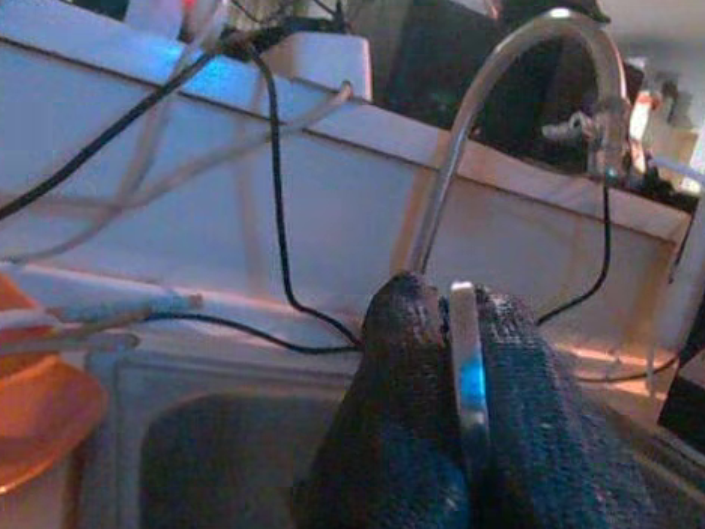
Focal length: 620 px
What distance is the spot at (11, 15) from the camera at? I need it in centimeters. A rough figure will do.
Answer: 44 cm
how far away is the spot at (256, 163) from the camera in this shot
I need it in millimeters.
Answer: 544 mm
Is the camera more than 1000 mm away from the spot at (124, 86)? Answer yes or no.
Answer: no
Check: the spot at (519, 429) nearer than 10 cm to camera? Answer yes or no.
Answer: yes
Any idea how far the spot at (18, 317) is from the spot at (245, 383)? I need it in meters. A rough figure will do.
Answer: 0.19 m
